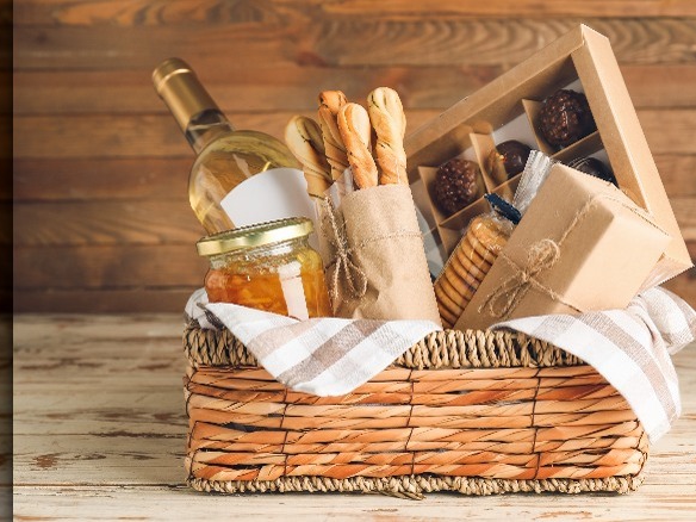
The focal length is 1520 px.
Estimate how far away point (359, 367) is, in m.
0.957
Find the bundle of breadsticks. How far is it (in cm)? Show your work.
Location: (366, 209)
Endpoints: (337, 92), (392, 318)
Apparent size = √((392 − 337)² + (318 − 92)²) = 233 px
Real size ≈ 15.8 cm
Distance = focal length × real size / apparent size = 1520 × 15.8 / 233 = 103.1 cm
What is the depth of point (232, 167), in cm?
110.7
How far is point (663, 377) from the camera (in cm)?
99.2
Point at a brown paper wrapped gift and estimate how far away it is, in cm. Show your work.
Location: (570, 253)
Endpoints: (455, 327), (644, 212)
Apparent size = √((644 − 455)² + (327 − 212)²) = 221 px
Real size ≈ 14.4 cm
Distance = focal length × real size / apparent size = 1520 × 14.4 / 221 = 99.0 cm
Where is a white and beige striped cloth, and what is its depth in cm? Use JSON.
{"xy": [383, 341], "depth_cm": 96.5}
